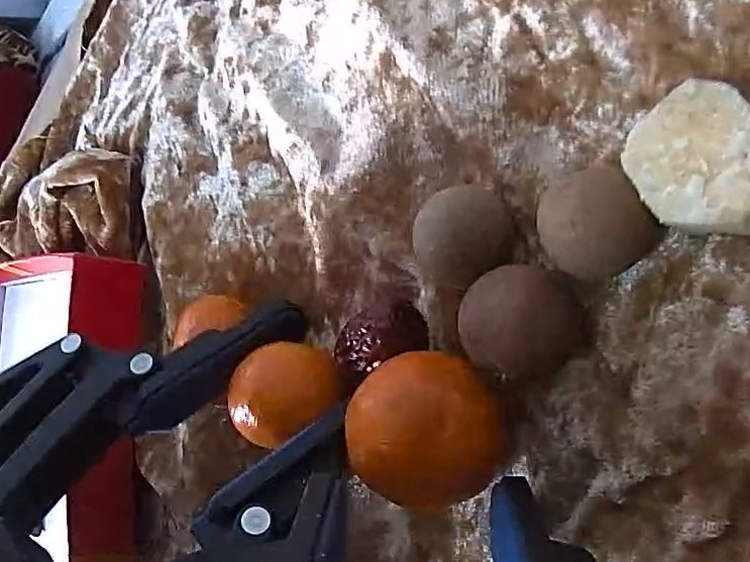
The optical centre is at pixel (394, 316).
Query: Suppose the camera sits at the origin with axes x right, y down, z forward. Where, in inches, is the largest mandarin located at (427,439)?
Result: (0.1, 0.8, 4.8)
